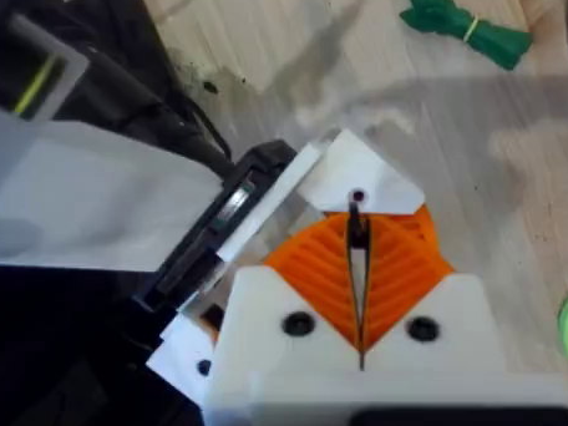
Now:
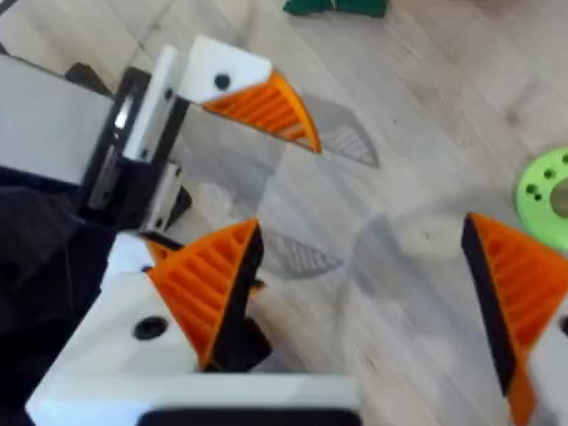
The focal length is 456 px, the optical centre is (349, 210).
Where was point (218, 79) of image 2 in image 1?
[356, 193]
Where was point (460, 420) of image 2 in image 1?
out of view
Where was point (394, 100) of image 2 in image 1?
[484, 165]
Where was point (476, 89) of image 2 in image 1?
out of view
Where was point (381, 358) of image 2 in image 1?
hidden
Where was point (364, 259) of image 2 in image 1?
hidden
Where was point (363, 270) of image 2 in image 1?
hidden
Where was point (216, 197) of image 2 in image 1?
hidden
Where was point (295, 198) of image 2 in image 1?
hidden
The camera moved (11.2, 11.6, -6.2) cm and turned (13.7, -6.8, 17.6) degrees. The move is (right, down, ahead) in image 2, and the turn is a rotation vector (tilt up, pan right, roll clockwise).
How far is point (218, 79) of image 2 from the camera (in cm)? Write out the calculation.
In image 1: (356, 193)
Lens distortion: small
Without the rotation = (356, 193) rotated by (-13.7, 6.8, -17.6) degrees = (422, 292)
Parallax in y = 292 - 79 = 213 px
Pixels from centre = 292 - 210 = 82 px
Depth = (focal length * move down - pixels from centre * move ahead) / parallax = (456 * 11.6 - 82 * (-6.2)) / 213 = (5289.6 - (-508.4)) / 213 = 5798 / 213 = 27.2 cm
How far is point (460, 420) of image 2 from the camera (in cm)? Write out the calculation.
In image 1: out of view, so can't triangulate
Depth ≈ 43.1 cm
